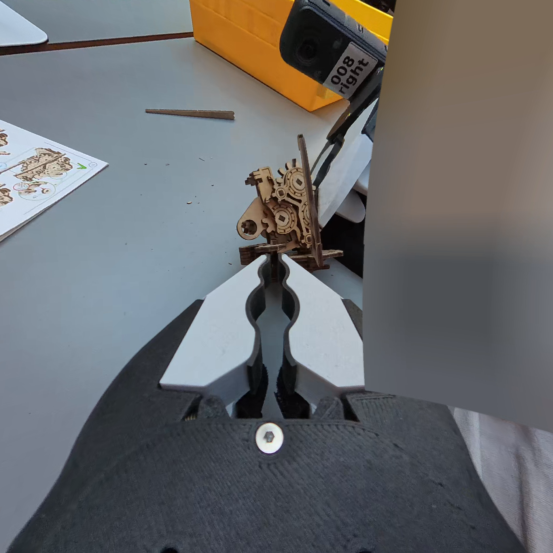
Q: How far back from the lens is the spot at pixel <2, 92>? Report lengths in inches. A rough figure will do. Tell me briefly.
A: The spot at pixel <2, 92> appears at a camera distance of 9 inches.
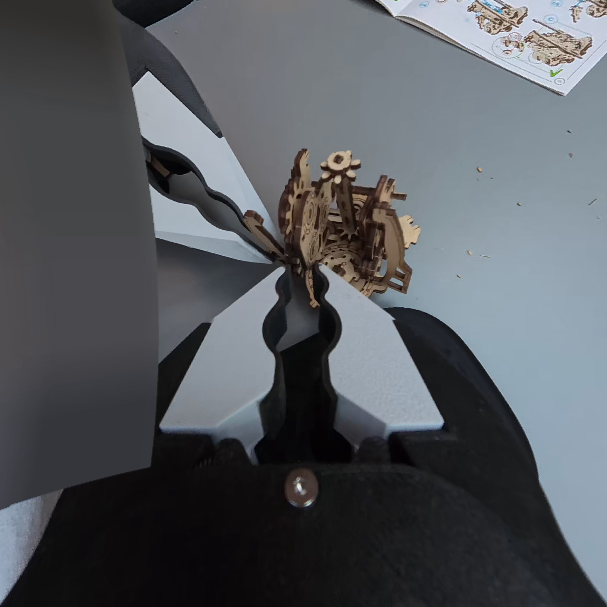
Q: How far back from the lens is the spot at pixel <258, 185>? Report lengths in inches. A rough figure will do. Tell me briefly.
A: The spot at pixel <258, 185> appears at a camera distance of 8 inches.
